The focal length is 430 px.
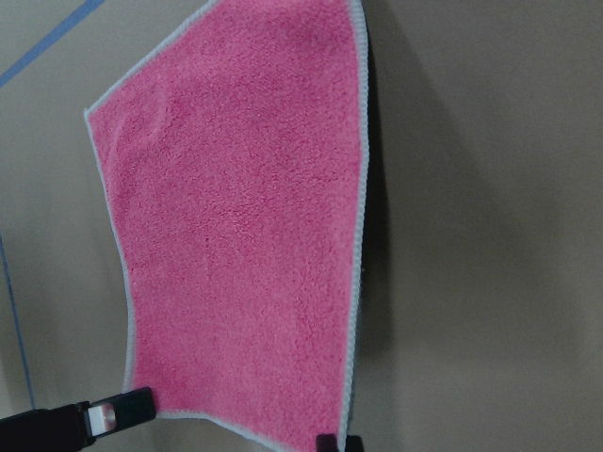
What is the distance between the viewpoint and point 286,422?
0.243 m

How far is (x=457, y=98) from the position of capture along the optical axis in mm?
180

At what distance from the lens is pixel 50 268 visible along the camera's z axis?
1.368 feet

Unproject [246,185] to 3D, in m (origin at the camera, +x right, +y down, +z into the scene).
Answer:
(-0.031, -0.022, 0.247)

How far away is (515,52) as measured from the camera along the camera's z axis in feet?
0.542

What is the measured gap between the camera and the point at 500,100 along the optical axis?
17.0cm

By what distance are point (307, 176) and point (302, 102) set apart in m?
0.037

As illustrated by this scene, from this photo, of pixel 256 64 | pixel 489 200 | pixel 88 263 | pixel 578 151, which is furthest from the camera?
pixel 88 263

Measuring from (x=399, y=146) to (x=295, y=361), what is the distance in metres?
0.129

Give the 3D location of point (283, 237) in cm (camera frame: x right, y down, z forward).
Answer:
(-1.0, 0.7, 23.8)

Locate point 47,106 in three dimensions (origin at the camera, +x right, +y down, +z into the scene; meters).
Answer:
(-0.221, -0.102, 0.378)

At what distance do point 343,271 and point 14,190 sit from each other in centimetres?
38.8

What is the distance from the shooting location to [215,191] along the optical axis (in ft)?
0.861

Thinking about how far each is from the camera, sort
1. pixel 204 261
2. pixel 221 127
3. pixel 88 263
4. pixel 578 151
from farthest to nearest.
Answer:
pixel 88 263
pixel 204 261
pixel 221 127
pixel 578 151

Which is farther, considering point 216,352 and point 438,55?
point 216,352

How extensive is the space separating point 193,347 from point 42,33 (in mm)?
293

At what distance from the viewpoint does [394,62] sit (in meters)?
0.193

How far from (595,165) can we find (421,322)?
3.75 inches

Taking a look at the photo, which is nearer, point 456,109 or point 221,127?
point 456,109

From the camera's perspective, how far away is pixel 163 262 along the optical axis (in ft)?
1.006

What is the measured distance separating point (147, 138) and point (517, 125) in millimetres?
229

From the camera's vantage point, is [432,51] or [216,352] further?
[216,352]

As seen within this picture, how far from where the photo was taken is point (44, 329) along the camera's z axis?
1.452 ft
